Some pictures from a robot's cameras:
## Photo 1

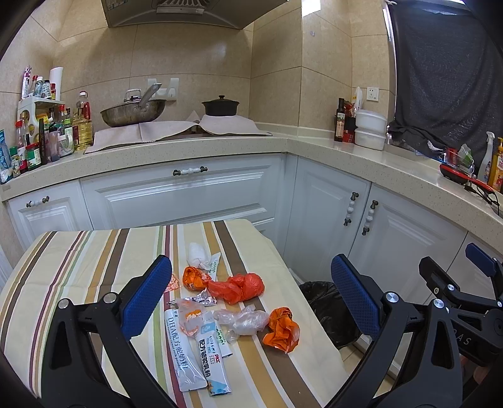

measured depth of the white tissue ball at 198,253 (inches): 14.9
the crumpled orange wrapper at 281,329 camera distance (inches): 8.6
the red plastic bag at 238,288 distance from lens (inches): 11.8
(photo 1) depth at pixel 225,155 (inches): 26.4
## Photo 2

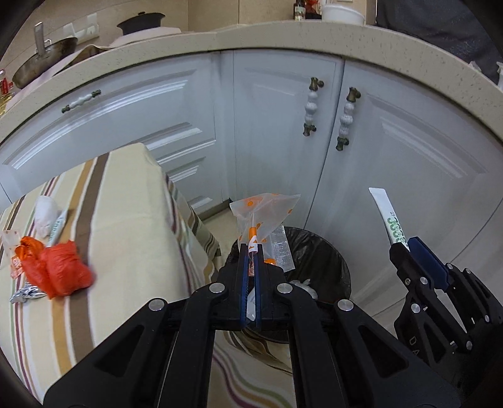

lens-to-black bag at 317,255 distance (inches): 17.6
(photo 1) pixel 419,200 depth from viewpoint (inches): 14.0
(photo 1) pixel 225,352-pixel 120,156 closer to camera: pixel 225,352
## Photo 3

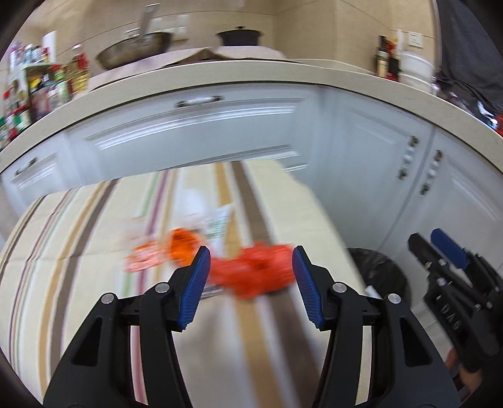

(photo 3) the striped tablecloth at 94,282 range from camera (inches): 6.8
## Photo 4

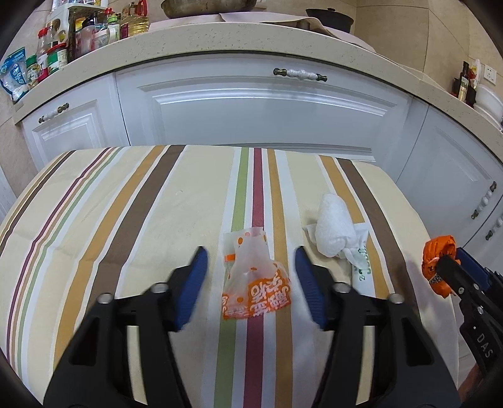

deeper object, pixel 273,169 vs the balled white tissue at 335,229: pixel 273,169
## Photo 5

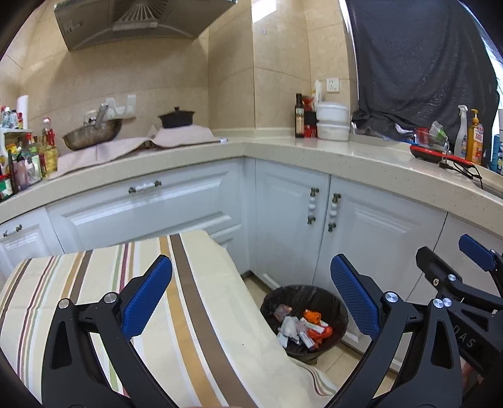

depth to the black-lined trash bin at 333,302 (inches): 21.5
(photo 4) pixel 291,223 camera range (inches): 7.8
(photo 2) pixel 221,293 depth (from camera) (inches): 2.9
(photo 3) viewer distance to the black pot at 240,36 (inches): 21.6
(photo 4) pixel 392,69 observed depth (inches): 12.1
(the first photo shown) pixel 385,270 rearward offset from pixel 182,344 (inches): 11.3
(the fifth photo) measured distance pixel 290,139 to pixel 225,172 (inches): 13.0
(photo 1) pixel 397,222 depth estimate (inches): 17.5
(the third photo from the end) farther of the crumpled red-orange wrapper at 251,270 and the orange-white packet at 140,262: orange-white packet
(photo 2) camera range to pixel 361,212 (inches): 14.1
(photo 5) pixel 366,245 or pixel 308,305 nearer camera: pixel 366,245
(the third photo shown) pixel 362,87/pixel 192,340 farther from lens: pixel 362,87
